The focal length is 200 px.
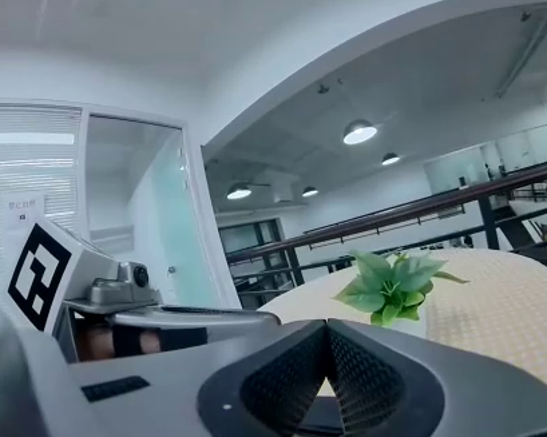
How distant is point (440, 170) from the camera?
4485 millimetres

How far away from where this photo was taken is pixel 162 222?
1877 mm

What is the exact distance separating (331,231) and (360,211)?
4972 mm

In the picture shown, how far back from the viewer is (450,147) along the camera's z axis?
4.017m

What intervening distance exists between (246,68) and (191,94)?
2.562 ft

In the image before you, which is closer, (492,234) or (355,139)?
(492,234)

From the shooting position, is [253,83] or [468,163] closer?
[253,83]

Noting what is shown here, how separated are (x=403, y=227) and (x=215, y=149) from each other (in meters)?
5.474

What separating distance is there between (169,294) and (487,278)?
87.37 inches

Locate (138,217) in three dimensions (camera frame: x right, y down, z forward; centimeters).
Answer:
(-120.5, -1.4, 173.0)

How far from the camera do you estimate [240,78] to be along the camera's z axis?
5.710 ft

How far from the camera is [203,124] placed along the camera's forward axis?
6.962ft

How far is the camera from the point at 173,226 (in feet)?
6.400

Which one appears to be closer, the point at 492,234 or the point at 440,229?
the point at 492,234

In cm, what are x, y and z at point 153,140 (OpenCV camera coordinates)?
(-118.4, -72.8, 184.8)

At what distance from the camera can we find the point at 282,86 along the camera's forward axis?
1430mm

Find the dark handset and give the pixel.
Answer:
(316, 416)

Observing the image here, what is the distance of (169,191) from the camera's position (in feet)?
6.403
